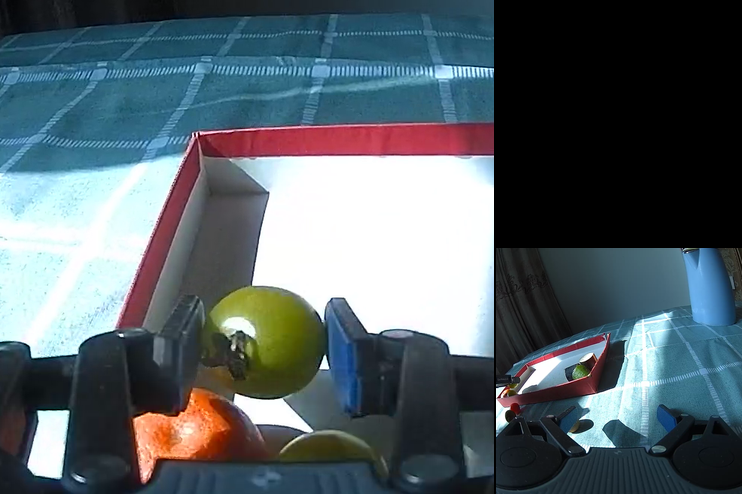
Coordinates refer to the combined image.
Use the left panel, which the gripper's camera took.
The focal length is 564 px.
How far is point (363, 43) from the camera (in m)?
0.469
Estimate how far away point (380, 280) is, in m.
0.224
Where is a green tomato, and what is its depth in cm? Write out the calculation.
Location: (266, 340)
Edges: (258, 398), (269, 287)
Size in pixels = √((269 − 258)² + (398 − 287)²) = 112 px
Physical size ≈ 2.9 cm
Distance = focal length × physical size ÷ size in pixels = 564 × 2.9 ÷ 112 = 14.6 cm
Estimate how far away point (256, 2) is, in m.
1.207
